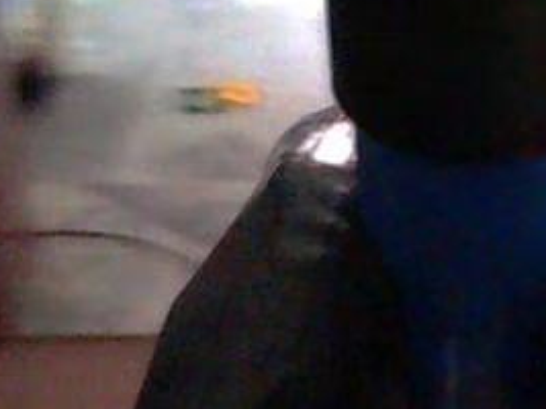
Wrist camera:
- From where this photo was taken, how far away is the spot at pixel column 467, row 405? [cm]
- ~7.6 centimetres
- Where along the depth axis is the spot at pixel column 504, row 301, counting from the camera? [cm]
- ~6.7 centimetres
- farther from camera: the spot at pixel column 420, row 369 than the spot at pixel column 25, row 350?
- no
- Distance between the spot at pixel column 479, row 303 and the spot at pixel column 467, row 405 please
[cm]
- ~1.3 centimetres
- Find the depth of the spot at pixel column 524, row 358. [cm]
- ~7.2 centimetres
